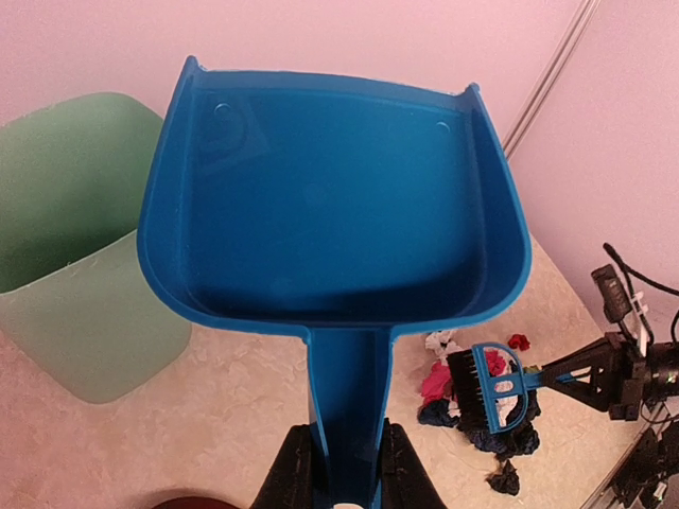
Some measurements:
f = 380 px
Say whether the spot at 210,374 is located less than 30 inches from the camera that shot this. Yep
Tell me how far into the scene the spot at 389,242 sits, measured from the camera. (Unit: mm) Maybe 123 millimetres.
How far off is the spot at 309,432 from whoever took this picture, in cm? I'd say 8.5 centimetres.
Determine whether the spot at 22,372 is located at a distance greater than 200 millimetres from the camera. Yep
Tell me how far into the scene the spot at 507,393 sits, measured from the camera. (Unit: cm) Its depth is about 36.1 centimetres.
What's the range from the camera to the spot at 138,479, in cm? 31.3 centimetres.
